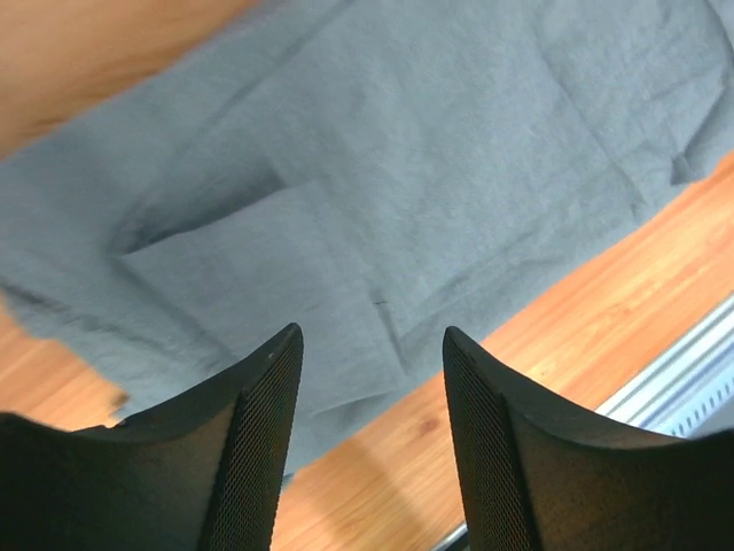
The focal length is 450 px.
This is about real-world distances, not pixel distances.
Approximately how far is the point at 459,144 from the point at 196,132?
0.13 meters

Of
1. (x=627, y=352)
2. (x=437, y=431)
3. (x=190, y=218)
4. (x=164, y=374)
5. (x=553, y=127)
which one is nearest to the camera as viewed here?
(x=190, y=218)

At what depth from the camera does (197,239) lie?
188 mm

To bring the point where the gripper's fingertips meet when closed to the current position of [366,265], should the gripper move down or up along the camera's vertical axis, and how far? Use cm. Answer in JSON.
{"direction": "up", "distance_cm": 2.7}

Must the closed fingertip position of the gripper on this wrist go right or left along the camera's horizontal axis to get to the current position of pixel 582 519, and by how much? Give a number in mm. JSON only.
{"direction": "right", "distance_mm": 27}

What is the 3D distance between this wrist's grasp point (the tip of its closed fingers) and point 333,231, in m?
0.09

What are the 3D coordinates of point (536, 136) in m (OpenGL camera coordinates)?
(0.092, 0.081, -0.254)

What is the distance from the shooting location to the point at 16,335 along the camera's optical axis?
203 mm

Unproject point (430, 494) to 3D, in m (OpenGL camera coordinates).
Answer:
(0.044, -0.168, -0.347)

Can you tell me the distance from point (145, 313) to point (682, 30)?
1.112 ft

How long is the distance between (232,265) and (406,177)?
0.10 metres

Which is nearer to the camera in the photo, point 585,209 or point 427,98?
point 427,98

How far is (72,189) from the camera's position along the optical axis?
0.19 metres

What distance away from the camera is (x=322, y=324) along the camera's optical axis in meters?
0.23

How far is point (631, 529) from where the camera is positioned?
4.7 centimetres

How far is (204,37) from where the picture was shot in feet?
0.62

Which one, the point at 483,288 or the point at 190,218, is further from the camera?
the point at 483,288

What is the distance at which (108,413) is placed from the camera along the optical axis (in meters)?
0.23

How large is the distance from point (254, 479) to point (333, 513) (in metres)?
0.26

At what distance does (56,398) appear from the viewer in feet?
0.72

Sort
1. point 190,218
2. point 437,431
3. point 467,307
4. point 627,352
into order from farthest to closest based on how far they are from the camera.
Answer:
point 627,352
point 437,431
point 467,307
point 190,218

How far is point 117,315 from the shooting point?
0.696ft

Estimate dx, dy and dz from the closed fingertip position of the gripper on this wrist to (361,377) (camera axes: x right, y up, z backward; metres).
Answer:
(-0.006, -0.035, -0.103)

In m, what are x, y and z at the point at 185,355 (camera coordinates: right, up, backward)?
(-0.098, -0.039, -0.229)

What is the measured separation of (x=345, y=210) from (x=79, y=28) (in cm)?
13.0

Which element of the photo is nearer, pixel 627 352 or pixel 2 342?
pixel 2 342
